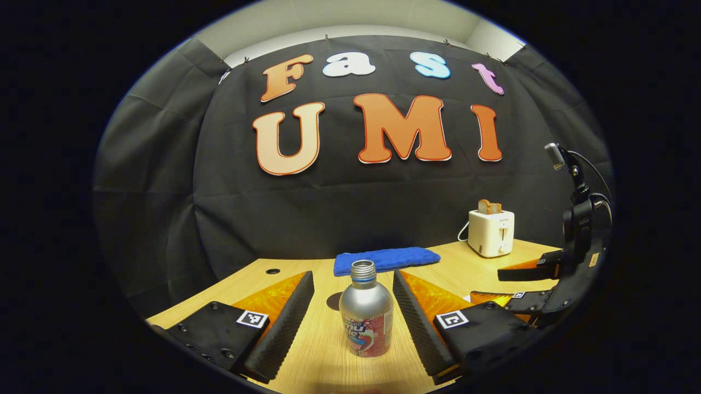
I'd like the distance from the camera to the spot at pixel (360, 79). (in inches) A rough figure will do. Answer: 22 in, roughly.
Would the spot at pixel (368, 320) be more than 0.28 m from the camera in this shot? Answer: nope
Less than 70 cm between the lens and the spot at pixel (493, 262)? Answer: yep
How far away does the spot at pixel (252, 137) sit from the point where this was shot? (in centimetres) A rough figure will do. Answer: I'd estimate 60 cm.
